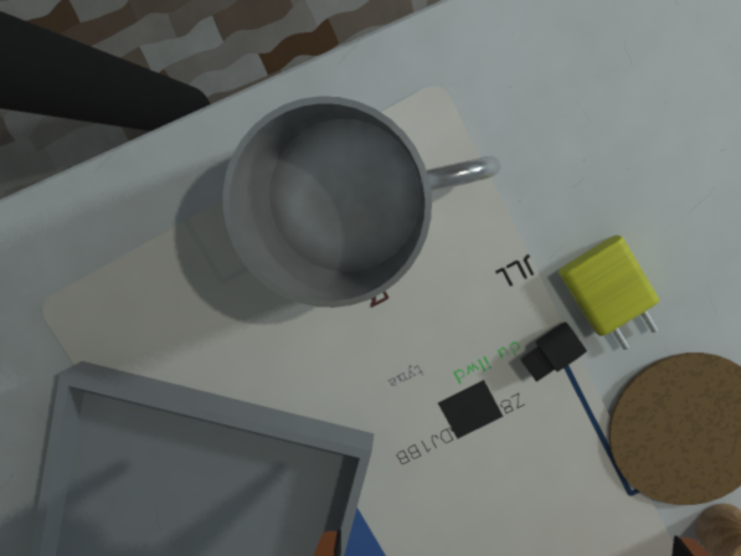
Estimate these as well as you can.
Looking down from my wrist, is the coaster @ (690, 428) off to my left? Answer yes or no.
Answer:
no
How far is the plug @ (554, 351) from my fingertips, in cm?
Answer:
about 24.2 cm
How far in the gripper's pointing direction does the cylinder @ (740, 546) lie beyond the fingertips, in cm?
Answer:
about 20.6 cm
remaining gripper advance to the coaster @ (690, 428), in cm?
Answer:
about 24.3 cm
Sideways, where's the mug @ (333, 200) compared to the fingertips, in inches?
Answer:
2.4 in left
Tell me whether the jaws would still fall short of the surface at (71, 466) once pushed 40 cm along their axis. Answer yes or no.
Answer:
no
